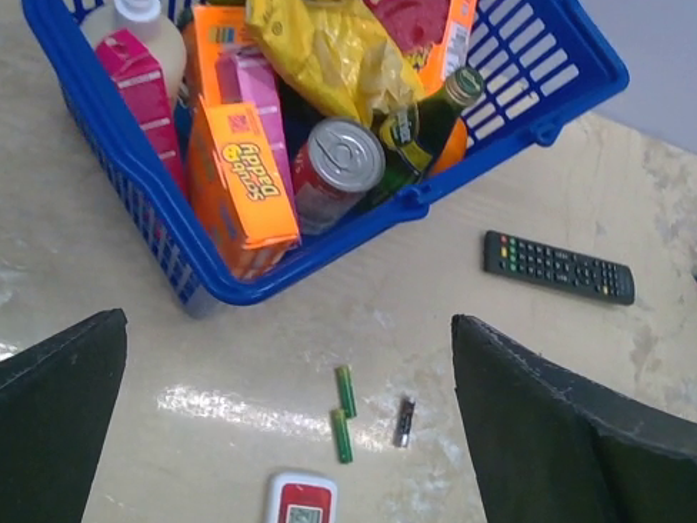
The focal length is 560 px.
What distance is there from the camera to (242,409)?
17.76 inches

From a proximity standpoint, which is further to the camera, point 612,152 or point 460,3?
point 612,152

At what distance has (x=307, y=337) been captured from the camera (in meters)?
0.493

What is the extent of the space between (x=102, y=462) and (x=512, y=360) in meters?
0.379

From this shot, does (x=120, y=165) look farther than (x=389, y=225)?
No

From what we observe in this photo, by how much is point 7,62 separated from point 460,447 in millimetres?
531

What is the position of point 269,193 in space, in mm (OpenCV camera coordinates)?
(-53, -45, 365)

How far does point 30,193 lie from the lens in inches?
17.16

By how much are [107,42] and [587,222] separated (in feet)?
1.856

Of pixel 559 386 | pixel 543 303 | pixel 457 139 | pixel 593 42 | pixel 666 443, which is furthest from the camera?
pixel 543 303

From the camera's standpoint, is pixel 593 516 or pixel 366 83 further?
pixel 366 83

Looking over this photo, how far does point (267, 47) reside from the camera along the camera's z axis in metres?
0.399

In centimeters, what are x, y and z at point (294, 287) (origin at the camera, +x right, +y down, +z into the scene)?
(-4.9, 2.3, 50.3)

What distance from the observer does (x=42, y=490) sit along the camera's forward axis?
0.102 metres

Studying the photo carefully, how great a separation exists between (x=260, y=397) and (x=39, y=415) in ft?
1.215

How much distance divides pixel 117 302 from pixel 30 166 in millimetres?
136

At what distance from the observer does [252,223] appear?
0.351 meters

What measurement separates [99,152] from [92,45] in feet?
0.361

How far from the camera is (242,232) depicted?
0.346m

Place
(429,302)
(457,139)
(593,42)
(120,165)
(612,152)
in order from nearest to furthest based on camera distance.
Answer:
1. (120,165)
2. (593,42)
3. (457,139)
4. (429,302)
5. (612,152)

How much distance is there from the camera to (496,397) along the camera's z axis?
0.386 feet

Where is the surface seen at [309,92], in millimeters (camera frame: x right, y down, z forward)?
(-32, -136, 442)

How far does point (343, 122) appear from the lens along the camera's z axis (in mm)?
455
